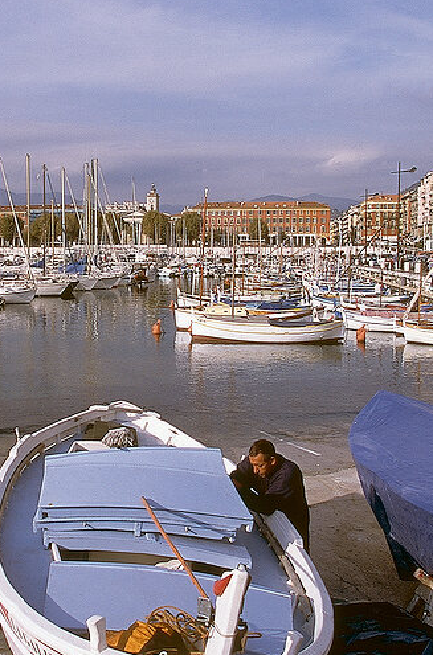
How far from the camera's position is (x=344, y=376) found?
32.7m

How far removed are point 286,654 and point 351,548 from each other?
5.73 m

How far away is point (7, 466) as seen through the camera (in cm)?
816

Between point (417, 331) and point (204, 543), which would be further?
point (417, 331)

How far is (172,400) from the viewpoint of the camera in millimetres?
26739

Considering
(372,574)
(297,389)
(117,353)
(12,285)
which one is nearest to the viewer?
(372,574)

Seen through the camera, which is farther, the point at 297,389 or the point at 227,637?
the point at 297,389

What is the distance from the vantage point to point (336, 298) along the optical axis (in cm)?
5131

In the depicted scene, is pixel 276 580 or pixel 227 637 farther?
pixel 276 580

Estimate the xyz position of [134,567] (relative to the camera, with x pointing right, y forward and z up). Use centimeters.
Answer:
(-67, 586, -190)

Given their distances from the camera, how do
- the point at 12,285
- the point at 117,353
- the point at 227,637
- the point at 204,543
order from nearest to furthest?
the point at 227,637 → the point at 204,543 → the point at 117,353 → the point at 12,285

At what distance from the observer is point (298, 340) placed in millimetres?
41165

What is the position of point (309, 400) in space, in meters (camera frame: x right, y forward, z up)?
(3.25, 26.97, -2.60)

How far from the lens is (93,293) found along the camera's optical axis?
78.4m

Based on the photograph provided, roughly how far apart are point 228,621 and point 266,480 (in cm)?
333

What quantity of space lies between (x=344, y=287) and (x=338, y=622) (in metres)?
54.2

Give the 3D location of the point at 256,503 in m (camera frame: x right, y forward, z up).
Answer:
(0.35, 7.06, -1.66)

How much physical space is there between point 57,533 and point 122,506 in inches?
22.8

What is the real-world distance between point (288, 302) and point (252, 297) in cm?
677

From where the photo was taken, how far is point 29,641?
192 inches

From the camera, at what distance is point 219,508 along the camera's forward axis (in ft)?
20.5

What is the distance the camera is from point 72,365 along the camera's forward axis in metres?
34.0

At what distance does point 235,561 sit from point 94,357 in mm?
31626
